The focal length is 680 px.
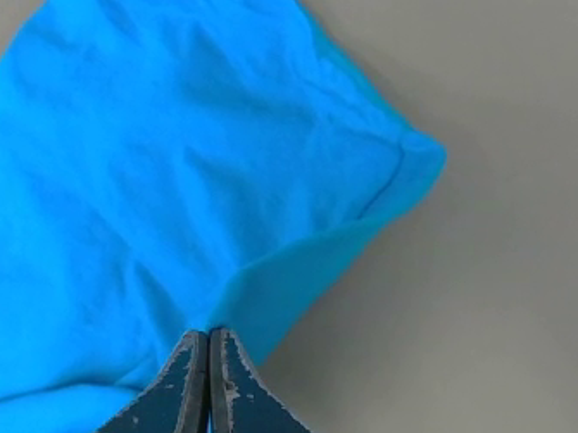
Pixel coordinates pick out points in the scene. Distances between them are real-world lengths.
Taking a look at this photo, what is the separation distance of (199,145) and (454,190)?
4.95 inches

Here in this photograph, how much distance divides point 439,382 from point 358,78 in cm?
14.7

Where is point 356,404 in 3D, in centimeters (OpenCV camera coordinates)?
(3.3, 9.3, 33.3)

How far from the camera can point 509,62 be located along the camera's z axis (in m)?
0.318

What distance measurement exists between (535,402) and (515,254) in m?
0.067

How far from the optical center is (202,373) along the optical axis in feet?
0.367

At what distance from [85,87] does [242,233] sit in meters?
0.117

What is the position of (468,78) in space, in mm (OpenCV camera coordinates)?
(82, -63, 323)

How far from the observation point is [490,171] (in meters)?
0.318

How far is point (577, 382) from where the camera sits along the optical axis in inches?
11.95

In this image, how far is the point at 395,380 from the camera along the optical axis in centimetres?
32.7

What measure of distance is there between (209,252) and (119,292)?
0.194ft

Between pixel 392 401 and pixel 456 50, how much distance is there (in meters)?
0.168

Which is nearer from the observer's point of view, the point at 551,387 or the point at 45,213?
the point at 551,387

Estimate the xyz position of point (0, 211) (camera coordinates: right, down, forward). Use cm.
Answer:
(-16.5, -0.3, 37.3)

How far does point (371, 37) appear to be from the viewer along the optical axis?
33.8cm

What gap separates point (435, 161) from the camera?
0.306 metres

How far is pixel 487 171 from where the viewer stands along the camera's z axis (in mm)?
319

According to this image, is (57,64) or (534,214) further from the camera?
(57,64)

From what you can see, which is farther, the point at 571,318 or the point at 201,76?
the point at 201,76

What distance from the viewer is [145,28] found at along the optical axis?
1.157 ft
